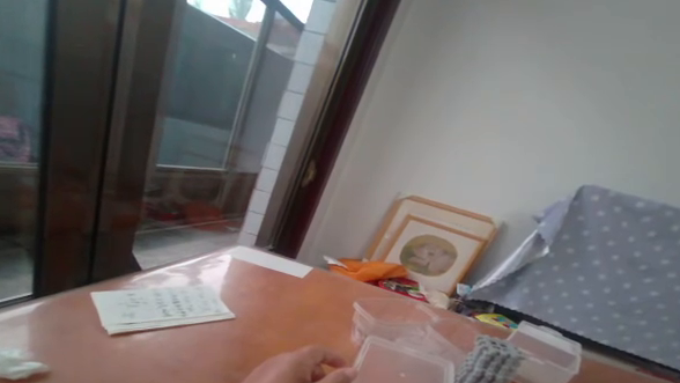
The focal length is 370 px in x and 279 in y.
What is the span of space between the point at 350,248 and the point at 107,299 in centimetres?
141.0

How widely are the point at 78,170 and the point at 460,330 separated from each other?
81.1 centimetres

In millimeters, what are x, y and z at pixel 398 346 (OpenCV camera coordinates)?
(77, 266, 430)

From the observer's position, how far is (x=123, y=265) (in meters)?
0.877

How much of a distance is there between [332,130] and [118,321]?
4.073 feet

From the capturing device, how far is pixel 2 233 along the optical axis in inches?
32.86

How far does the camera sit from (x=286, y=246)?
169.1 cm

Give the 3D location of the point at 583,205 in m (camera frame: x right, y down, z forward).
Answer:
(0.869, 0.067, 1.303)

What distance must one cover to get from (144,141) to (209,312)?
1.638ft

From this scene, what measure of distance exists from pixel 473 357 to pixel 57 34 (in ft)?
2.738

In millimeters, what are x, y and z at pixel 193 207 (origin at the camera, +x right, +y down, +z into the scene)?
(-741, 123, 1935)

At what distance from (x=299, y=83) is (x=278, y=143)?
309 mm

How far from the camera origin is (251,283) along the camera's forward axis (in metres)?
0.729

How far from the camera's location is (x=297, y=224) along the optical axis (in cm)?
163.9

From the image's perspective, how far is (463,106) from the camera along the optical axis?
5.113ft

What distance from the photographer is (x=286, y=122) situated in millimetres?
1659

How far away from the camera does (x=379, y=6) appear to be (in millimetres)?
1471

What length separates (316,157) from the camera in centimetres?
159.4
